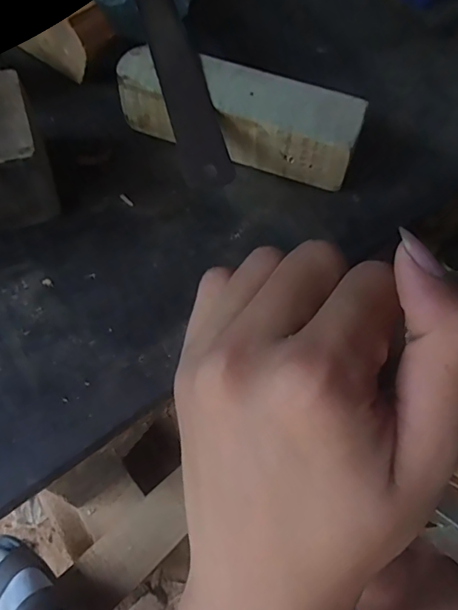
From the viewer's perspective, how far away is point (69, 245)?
214 millimetres

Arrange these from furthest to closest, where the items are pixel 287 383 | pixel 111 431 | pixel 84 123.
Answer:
1. pixel 84 123
2. pixel 111 431
3. pixel 287 383

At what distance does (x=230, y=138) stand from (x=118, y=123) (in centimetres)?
6.4

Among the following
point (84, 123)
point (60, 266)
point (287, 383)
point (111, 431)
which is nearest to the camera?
point (287, 383)

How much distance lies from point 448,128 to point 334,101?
0.084m

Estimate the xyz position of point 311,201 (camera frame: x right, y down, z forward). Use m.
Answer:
(0.041, -0.051, 0.235)

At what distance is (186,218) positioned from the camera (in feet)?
0.739

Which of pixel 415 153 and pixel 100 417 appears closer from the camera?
pixel 100 417

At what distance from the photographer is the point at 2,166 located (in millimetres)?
186

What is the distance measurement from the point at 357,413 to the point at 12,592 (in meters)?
0.712

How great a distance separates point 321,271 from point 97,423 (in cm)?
9.8

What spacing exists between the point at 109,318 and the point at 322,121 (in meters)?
0.132

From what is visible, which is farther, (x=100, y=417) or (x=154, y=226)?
(x=154, y=226)

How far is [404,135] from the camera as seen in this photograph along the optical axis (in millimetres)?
265

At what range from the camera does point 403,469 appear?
12.4 cm

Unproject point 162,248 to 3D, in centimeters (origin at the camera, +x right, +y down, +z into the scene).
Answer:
(-3.0, -2.6, 21.6)

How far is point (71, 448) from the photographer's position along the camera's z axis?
170 mm

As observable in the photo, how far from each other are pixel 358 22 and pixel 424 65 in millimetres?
57

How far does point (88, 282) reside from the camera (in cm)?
20.6

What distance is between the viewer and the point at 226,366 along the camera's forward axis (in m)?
0.127

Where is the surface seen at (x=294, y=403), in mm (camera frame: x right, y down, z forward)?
(16, 25, 118)

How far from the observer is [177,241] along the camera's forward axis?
0.717ft

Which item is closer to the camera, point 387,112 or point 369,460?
point 369,460
